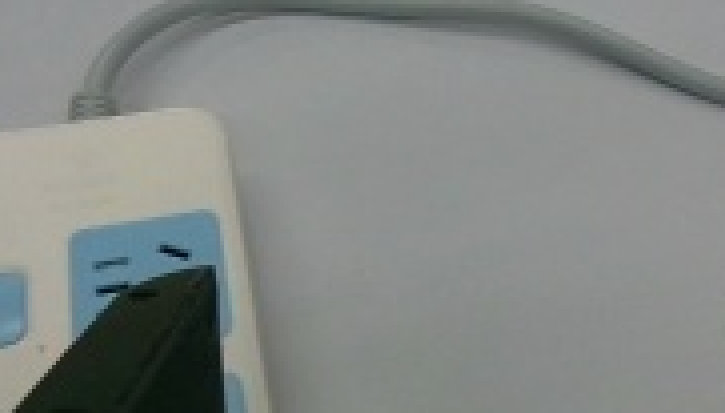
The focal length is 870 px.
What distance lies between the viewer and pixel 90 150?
21.7cm

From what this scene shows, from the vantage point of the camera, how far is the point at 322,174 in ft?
0.818

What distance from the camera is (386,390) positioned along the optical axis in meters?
0.213

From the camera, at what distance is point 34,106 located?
262mm

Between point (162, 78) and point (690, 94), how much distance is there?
162 mm

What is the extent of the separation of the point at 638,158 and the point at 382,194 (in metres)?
0.077

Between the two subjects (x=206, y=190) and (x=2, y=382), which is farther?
(x=206, y=190)

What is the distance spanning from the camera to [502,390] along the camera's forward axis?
0.697 ft

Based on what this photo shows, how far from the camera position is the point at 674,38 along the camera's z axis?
28.0 cm

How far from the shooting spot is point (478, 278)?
0.230m

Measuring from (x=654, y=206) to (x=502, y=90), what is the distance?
58 millimetres

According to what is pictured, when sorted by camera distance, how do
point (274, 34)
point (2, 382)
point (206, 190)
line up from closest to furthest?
point (2, 382), point (206, 190), point (274, 34)

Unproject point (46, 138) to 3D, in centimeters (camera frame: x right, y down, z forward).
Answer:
(-7.7, -1.6, 21.9)

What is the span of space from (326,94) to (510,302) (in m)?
0.087

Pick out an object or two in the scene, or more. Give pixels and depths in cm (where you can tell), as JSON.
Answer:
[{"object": "white counter", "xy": [526, 310], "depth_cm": 22.5}, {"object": "white power strip", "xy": [38, 402]}]

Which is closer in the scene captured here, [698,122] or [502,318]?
[502,318]

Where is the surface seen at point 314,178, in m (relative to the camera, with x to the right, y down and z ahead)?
(-0.013, -0.008, 0.249)

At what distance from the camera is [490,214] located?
242 millimetres
